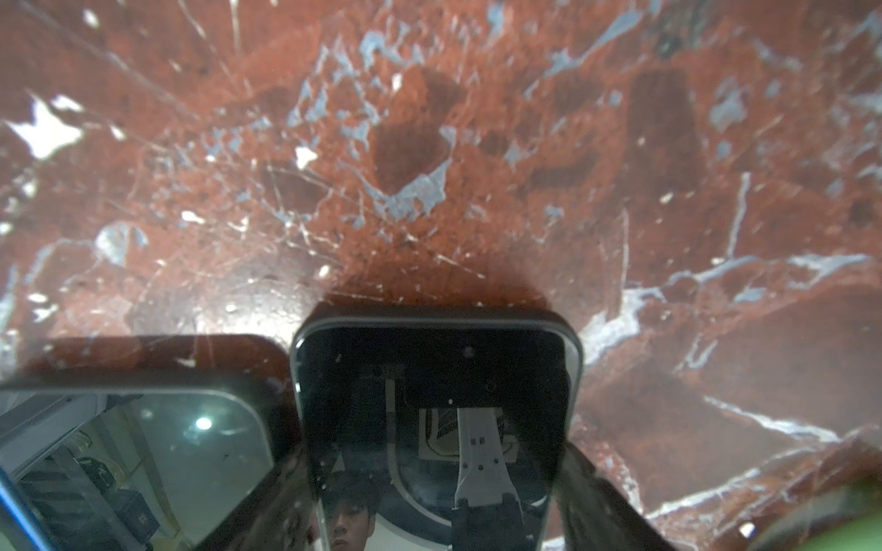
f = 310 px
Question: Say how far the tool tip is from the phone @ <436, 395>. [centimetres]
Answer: It's 2.5 centimetres.

